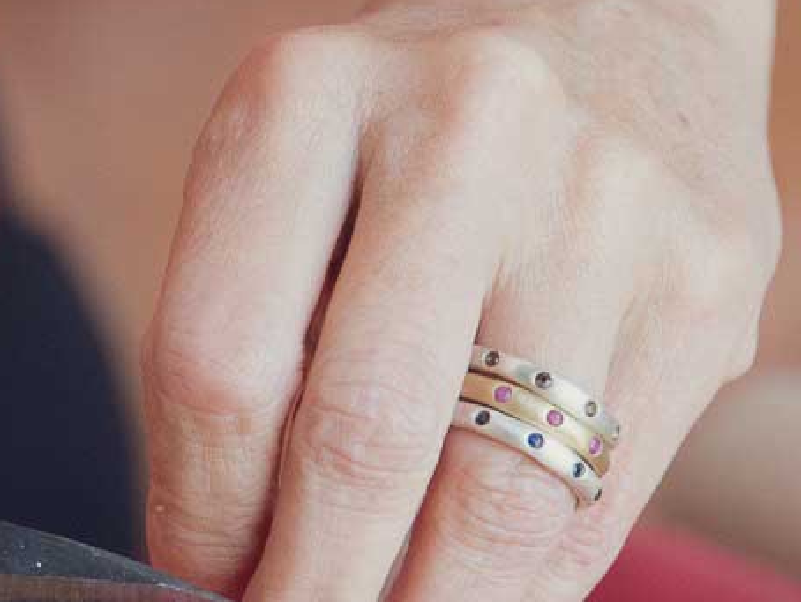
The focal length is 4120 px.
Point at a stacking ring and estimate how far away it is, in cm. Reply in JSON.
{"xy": [547, 389], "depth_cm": 55.8}
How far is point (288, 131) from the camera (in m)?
0.56
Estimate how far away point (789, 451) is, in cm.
82.1
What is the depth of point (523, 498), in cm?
55.7
